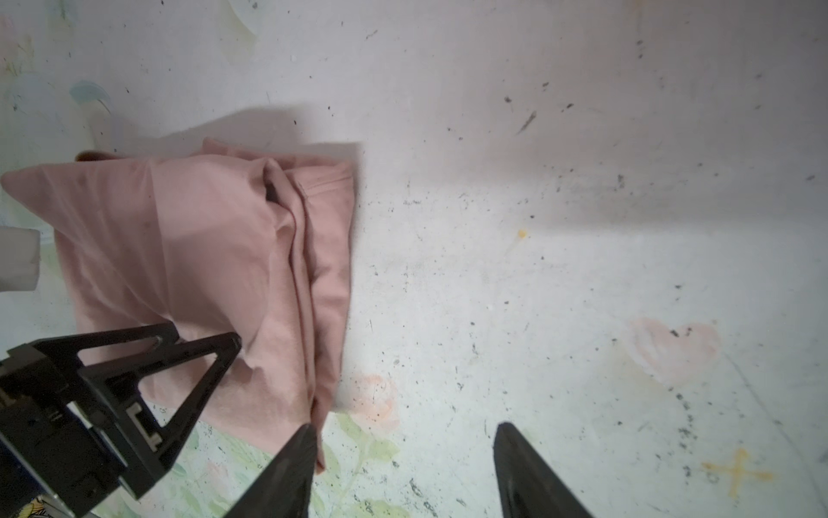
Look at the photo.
<question>My fingers need to get to the pink cloth seen at (205, 241). Left or right, up or down, forward or back, by how much each? In metres, please.</question>
<answer>0.138 left / 0.015 up / 0.130 forward</answer>
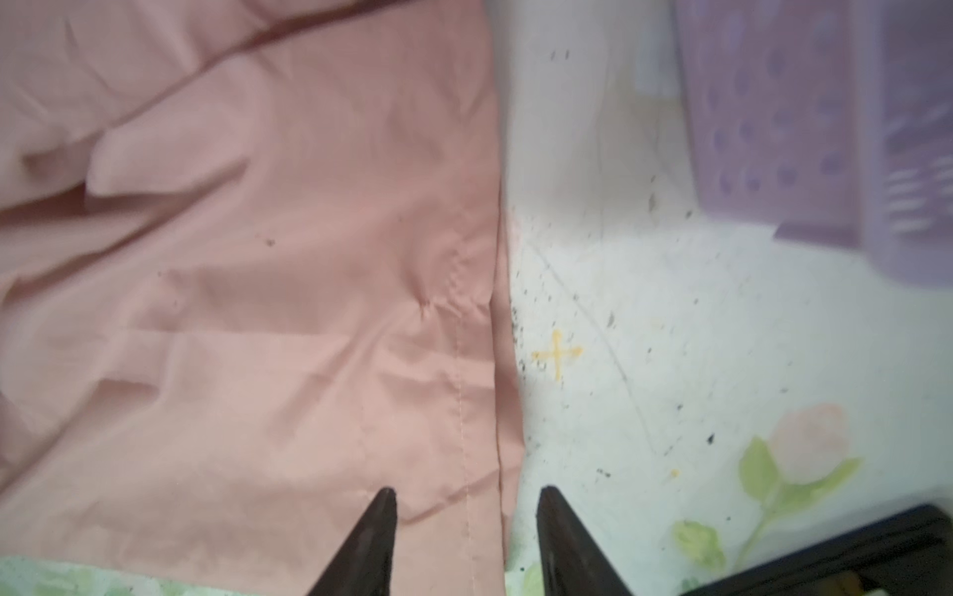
<question>My fingers need to get to the pink cloth seen at (256, 334). Left or right, up or down, forward or back, by how much each? In metres, please.</question>
<answer>0.104 left / 0.004 up / 0.085 forward</answer>
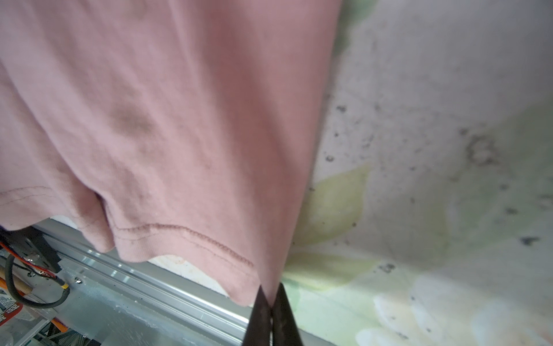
<question>My fingers need to get to the cloth seen at (160, 101). Left or right, up or down, forward or back, by how much each? In metres, please.</question>
<answer>0.036 left / 0.081 up / 0.008 forward</answer>
